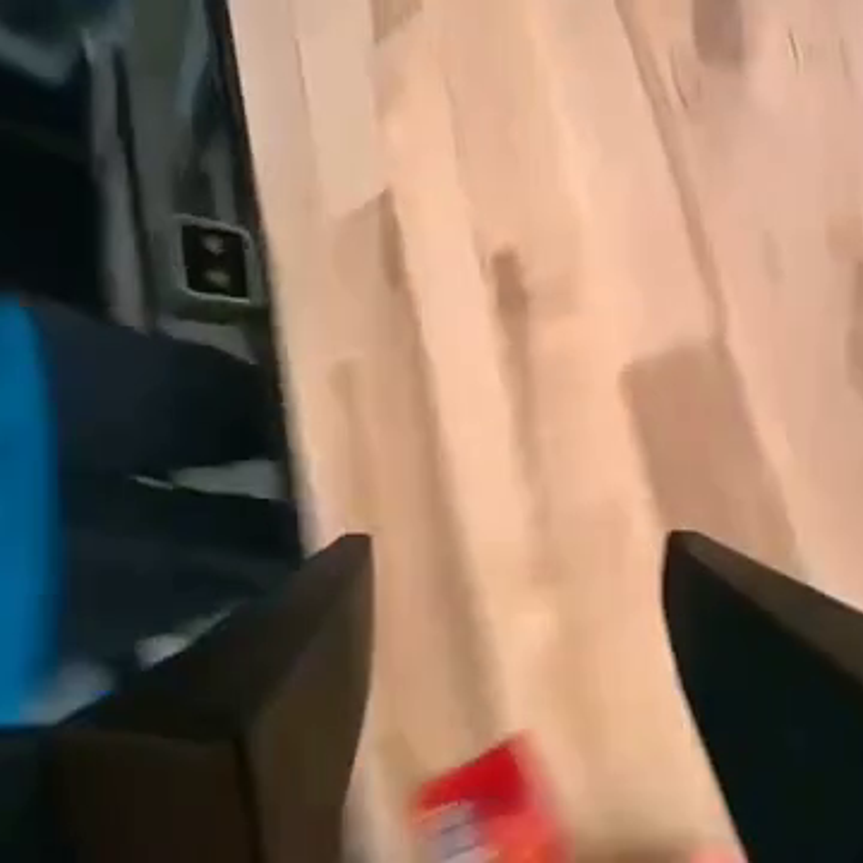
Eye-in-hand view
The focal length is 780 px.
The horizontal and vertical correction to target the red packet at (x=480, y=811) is 0 cm left and 20 cm down.
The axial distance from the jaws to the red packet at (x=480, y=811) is 14 cm.
